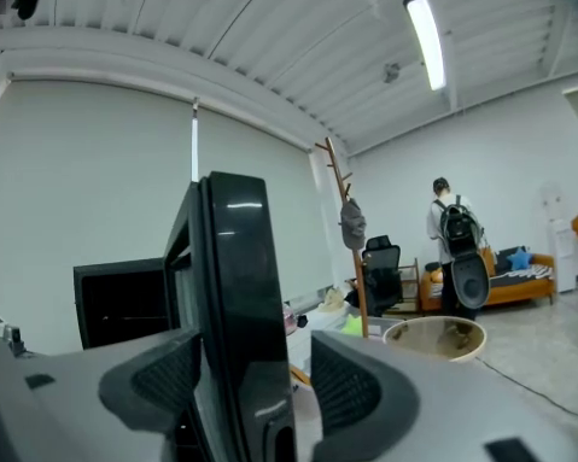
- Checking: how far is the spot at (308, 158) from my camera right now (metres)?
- Around 2.631 m.
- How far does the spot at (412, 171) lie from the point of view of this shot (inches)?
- Somewhere near 106.1 in.
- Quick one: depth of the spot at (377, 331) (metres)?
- 1.684 m from the camera.
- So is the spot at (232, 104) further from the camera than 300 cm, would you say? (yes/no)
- no
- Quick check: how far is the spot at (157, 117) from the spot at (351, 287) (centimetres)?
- About 273.2 cm, straight-line.
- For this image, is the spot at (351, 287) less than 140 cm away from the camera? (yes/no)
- no
